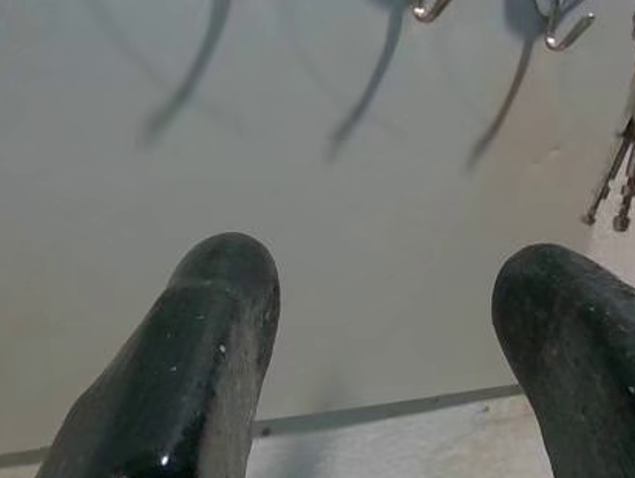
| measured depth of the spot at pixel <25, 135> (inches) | 7 |
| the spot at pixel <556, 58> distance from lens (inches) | 10 |
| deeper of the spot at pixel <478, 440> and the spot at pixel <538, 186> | spot at pixel <478, 440> |
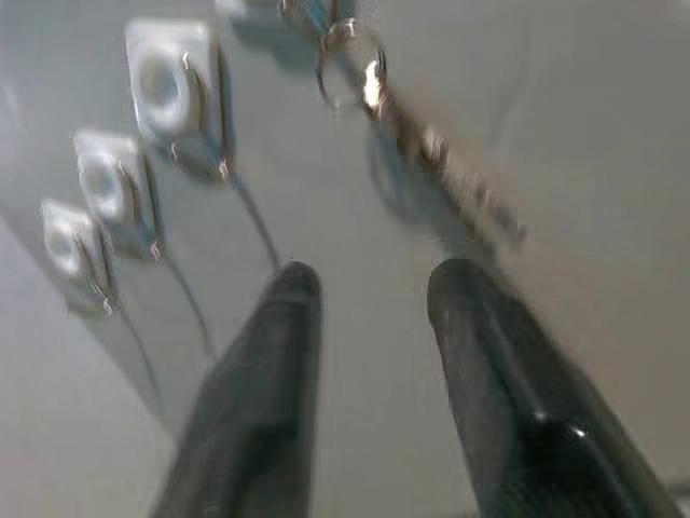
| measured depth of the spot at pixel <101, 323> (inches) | 10 |
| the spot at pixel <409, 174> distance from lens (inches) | 5 |
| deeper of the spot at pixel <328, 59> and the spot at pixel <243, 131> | spot at pixel <243, 131> |
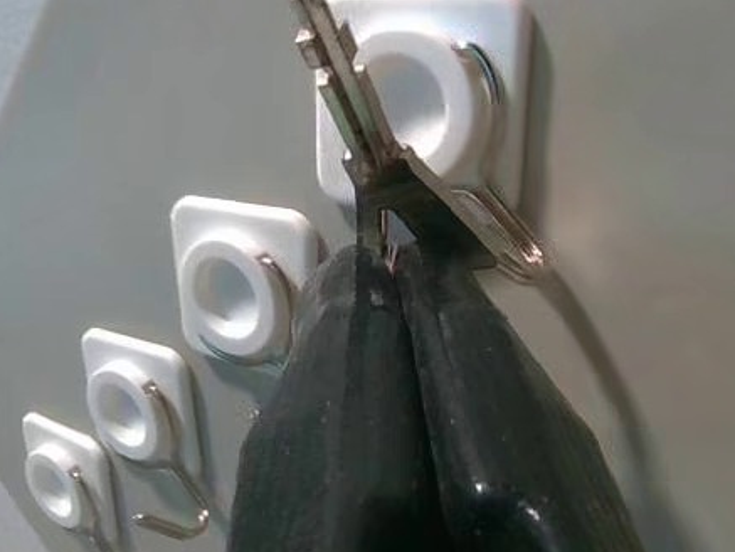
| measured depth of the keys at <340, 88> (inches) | 4 |
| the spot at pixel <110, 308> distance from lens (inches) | 8 |
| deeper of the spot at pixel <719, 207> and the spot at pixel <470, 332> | spot at pixel <719, 207> |
